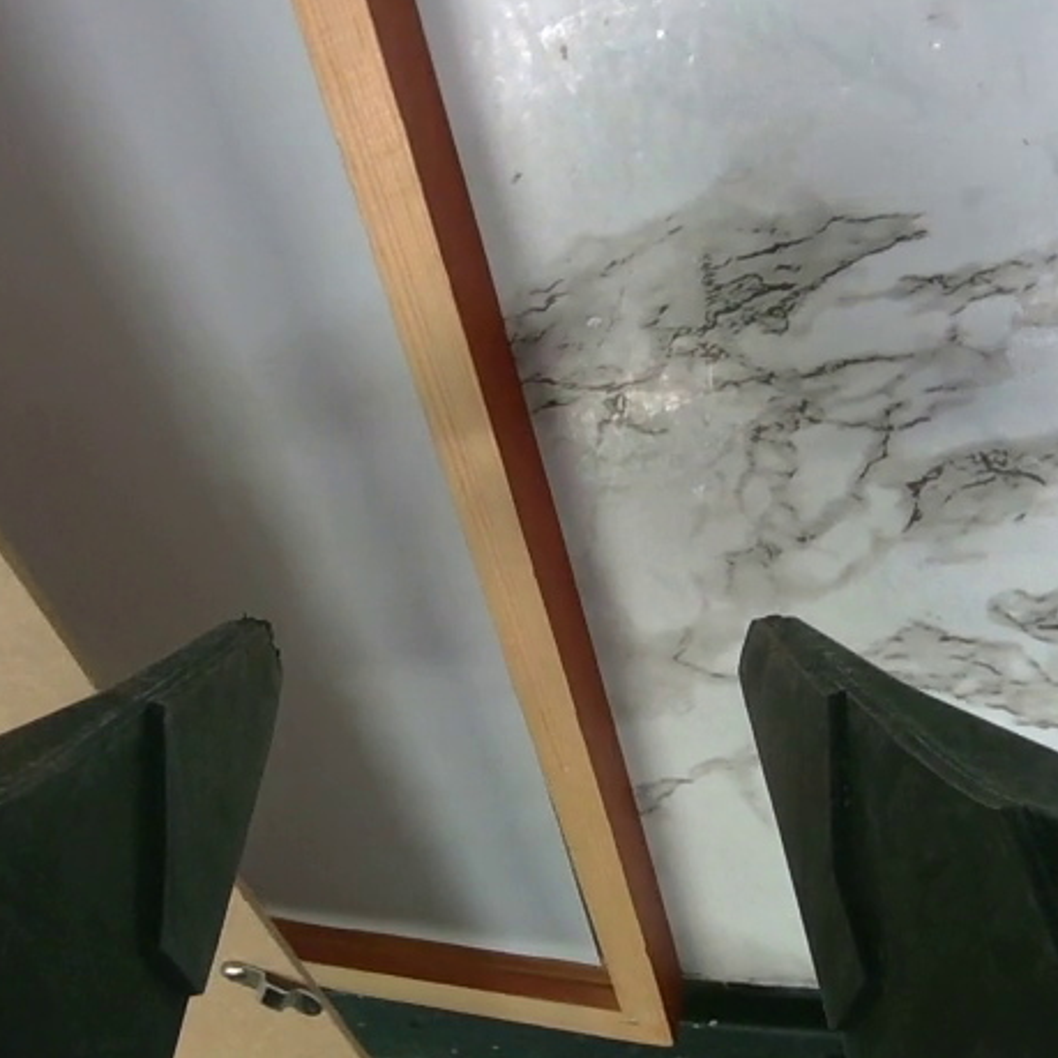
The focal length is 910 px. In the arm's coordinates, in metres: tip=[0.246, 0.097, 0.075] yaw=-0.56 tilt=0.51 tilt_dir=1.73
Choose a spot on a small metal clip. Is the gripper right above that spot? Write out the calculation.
Small metal clip: pixel (277, 992)
Going straight down, the gripper lands at: (617, 479)
Error right in the picture ≈ -0.052 m
Error up in the picture ≈ -0.096 m
Picture right, in the arm's axes = (cos(yaw), sin(yaw)) = (cos(-0.56), sin(-0.56)) = (0.847, -0.531)
Picture up, in the arm's axes = (-sin(yaw), cos(yaw)) = (0.531, 0.847)
Move = error right · picture right + error up · picture up = -0.052 · (0.847, -0.531) + (-0.096) · (0.531, 0.847) = (-0.095, -0.054) m
New position = tip + move = (0.246, 0.097) + (-0.095, -0.054) = (0.151, 0.043) m
Length of the move = √((-0.095)² + (-0.054)²) = 0.109 m
Lined up (within 0.02 m)? 0.109 ≥ 0.02, so no
